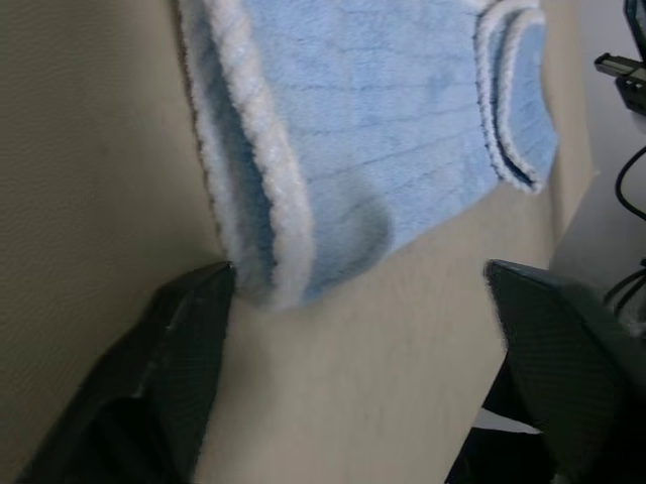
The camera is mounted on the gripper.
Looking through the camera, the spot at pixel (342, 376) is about 128 millimeters away.
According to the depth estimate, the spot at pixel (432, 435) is 178 millimeters from the camera.
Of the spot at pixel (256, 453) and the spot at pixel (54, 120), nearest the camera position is the spot at pixel (54, 120).
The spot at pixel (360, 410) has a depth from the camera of 135 millimeters.
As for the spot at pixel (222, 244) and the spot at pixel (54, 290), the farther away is the spot at pixel (222, 244).
